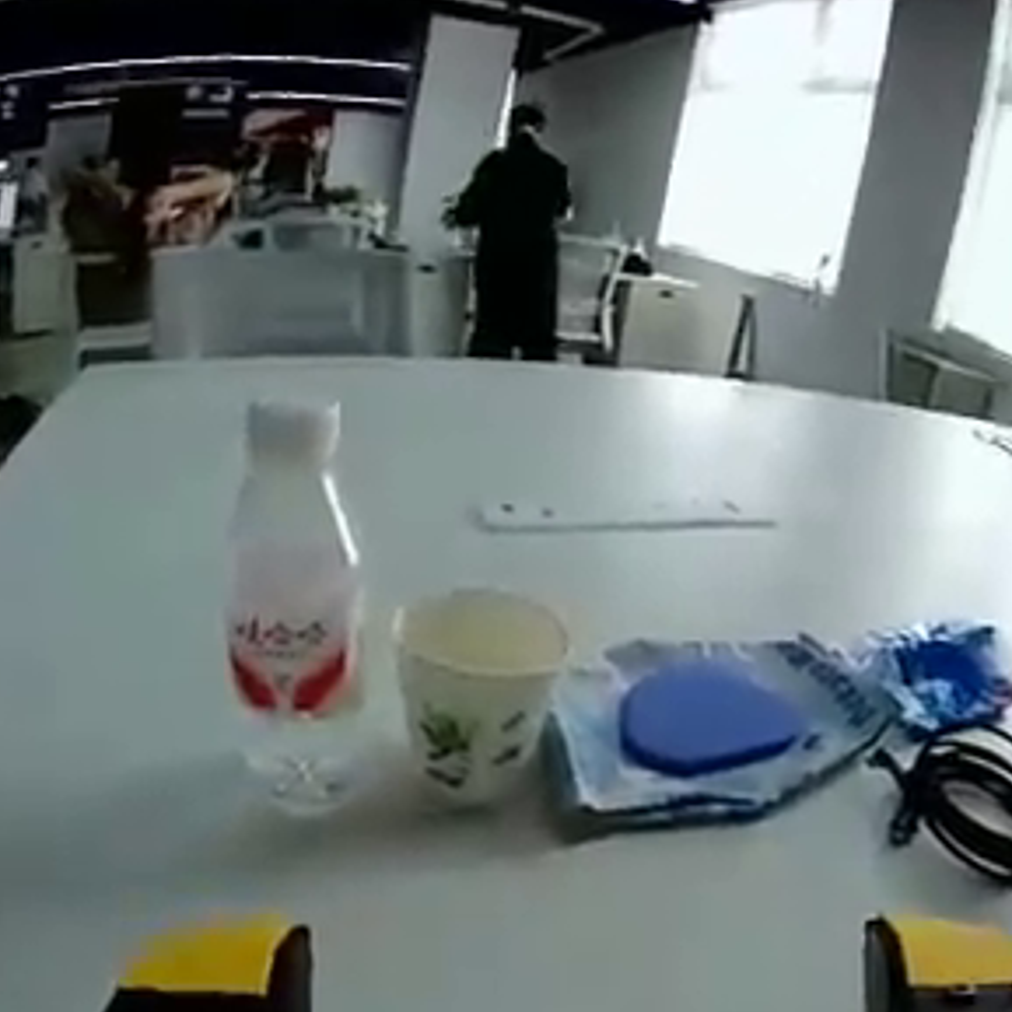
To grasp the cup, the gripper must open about 58 mm.
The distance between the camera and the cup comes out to 283 mm.
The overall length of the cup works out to 93 mm.
